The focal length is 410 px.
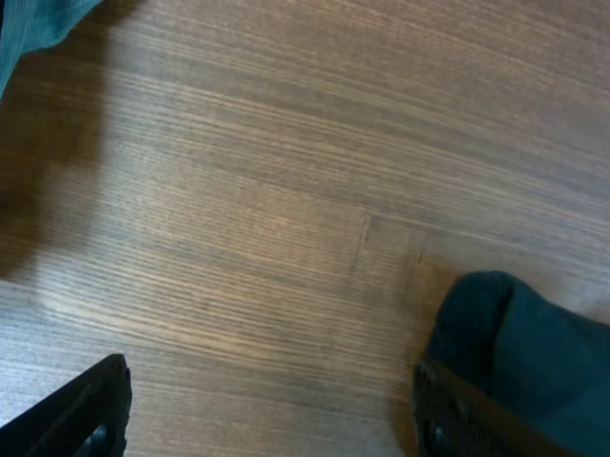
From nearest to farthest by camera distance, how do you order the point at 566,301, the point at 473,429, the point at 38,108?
1. the point at 473,429
2. the point at 38,108
3. the point at 566,301

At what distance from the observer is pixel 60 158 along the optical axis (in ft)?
0.66

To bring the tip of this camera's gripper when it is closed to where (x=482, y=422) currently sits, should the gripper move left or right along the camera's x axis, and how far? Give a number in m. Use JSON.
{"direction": "right", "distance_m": 0.036}

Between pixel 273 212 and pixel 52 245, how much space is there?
0.384ft

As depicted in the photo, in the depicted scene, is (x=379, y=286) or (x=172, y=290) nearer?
(x=172, y=290)

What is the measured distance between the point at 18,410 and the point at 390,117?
0.26m

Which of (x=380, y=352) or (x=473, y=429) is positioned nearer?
(x=473, y=429)

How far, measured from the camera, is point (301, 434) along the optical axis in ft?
0.79

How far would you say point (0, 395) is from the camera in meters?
0.20

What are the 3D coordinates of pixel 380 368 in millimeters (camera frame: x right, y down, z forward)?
(45, 84, 249)

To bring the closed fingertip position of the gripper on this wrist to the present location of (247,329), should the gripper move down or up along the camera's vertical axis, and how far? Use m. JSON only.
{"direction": "down", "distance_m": 0.023}

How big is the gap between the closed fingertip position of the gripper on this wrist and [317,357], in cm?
15.1

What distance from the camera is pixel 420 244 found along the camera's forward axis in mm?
250

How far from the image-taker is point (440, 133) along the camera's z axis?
0.816 feet

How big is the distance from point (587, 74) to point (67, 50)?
30.4 centimetres

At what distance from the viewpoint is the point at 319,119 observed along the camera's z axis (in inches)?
9.11

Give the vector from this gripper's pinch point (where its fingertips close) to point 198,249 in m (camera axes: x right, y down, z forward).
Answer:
(-0.049, -0.023, 0.125)

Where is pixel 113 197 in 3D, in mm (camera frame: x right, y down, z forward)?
(-100, -16, 208)

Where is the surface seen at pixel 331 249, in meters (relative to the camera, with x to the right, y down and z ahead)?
(0.014, 0.012, 0.238)

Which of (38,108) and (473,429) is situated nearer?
(473,429)

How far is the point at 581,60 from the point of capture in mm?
268

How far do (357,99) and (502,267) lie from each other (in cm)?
13.7

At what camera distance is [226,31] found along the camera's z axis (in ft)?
0.71

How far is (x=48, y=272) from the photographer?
20.3 centimetres

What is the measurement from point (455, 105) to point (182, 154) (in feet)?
0.53

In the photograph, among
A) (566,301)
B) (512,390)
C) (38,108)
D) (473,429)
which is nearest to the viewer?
(473,429)

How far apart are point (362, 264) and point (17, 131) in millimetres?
197
